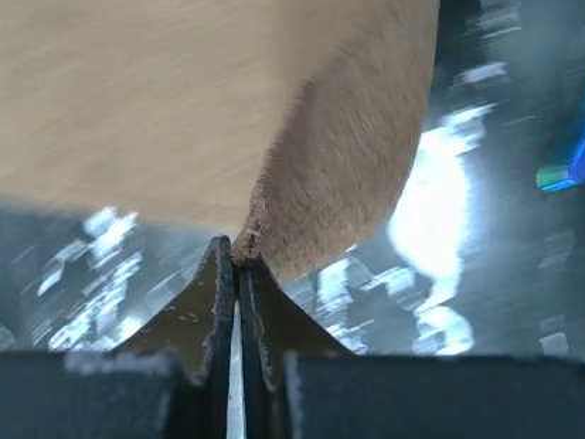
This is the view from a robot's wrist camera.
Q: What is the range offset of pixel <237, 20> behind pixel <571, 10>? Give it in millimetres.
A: 32
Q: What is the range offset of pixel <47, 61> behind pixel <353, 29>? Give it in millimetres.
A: 45
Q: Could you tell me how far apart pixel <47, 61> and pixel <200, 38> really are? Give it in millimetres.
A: 89
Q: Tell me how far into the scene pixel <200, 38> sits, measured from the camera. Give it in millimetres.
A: 250
